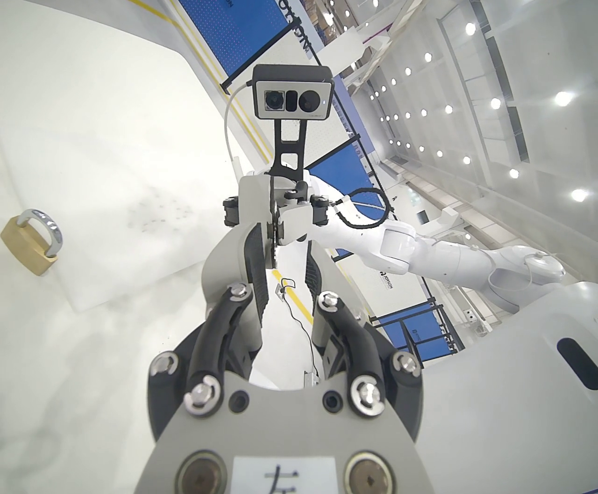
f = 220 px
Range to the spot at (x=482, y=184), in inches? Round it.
Roughly 187 in

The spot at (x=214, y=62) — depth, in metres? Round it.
Roughly 2.56 m

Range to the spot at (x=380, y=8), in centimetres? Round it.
Roughly 380 cm

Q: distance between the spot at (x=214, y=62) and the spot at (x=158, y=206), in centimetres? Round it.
Roughly 318 cm

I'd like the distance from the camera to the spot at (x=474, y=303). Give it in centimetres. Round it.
Roughly 452 cm

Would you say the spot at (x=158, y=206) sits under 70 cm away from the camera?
Yes

